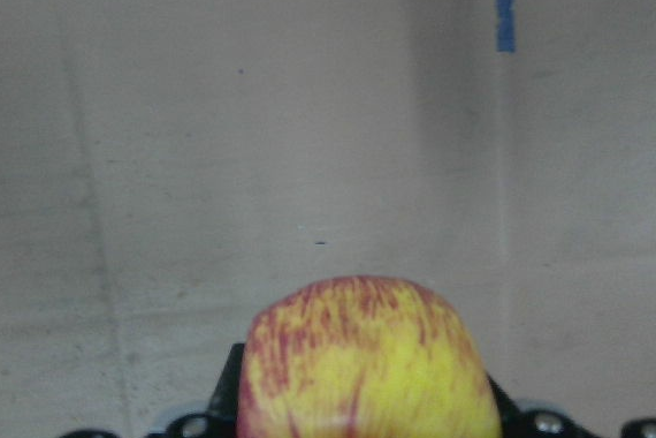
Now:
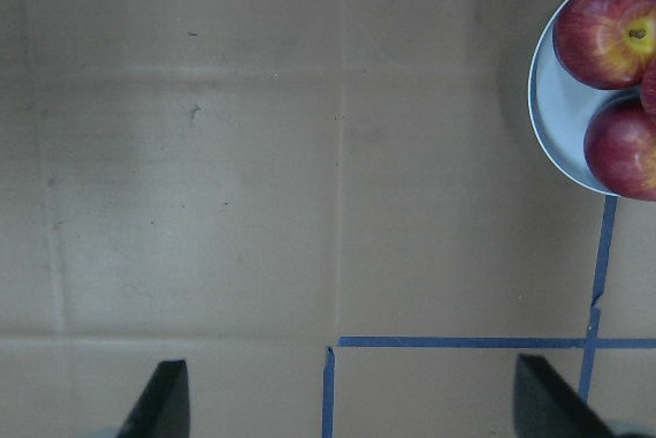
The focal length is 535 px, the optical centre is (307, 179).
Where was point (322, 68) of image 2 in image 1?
[495, 268]
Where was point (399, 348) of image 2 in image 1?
out of view
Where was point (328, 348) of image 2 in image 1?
out of view
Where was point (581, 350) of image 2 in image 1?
out of view
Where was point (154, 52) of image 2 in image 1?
[274, 270]
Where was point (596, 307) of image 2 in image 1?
out of view
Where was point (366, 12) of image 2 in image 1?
[549, 193]
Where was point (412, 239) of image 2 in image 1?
out of view
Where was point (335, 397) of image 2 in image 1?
out of view
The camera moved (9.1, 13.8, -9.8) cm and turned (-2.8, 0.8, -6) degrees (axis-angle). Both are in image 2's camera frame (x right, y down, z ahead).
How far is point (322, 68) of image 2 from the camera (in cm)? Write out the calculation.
Match in image 1: (495, 268)
Lens distortion: small
Without the rotation = (495, 268) rotated by (2.8, -0.8, 6) degrees = (476, 260)
Shift in y = 260 - 68 = 192 px
Pixels from centre = 260 - 179 = 81 px
Depth = (focal length * move down - pixels from centre * move ahead) / shift = (535 * 13.8 - 81 * (-9.8)) / 192 = (7383 - (-793.8)) / 192 = 8176.8 / 192 = 42.6 cm
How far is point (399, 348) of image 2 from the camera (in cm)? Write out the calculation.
Match in image 1: out of view, so can't triangulate
Depth by eye: about 47.8 cm
